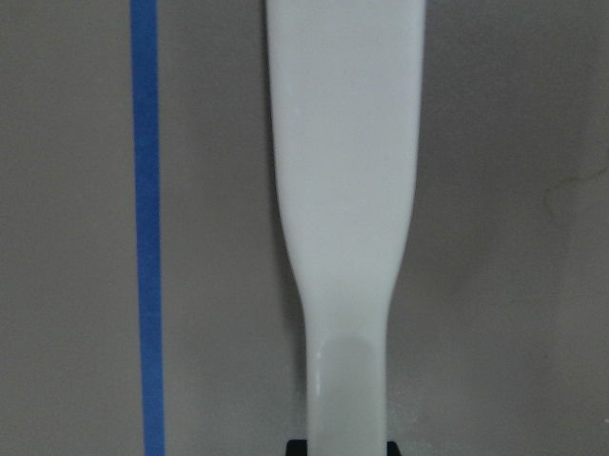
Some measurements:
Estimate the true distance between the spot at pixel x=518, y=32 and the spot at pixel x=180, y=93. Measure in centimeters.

Around 11.8cm.

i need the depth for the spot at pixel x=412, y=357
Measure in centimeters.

Around 18.0cm.

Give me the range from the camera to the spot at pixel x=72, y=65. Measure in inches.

Around 6.2in.

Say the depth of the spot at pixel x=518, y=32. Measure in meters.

Around 0.146m.

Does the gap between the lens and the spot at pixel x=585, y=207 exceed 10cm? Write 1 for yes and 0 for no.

1

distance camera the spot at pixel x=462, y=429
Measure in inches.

Around 7.4in.

